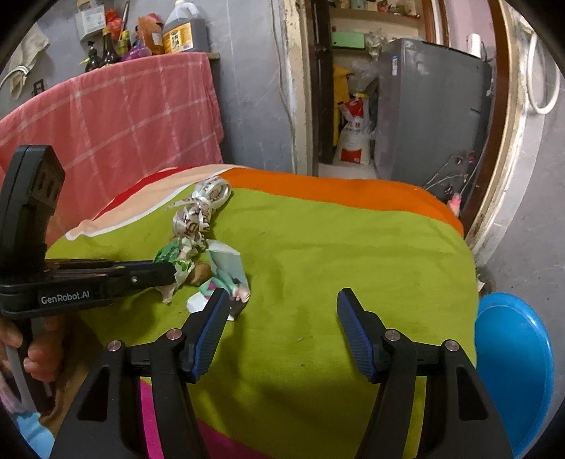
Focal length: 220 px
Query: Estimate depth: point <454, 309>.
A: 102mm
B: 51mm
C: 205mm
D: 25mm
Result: A
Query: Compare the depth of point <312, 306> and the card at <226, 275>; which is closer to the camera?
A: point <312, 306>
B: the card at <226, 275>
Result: A
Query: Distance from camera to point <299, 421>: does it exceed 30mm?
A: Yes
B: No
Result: A
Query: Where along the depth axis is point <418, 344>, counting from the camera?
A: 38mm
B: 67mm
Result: B
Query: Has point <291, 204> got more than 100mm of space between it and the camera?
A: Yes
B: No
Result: A
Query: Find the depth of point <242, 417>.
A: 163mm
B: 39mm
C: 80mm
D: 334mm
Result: C
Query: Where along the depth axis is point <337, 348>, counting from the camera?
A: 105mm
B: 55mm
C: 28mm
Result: A
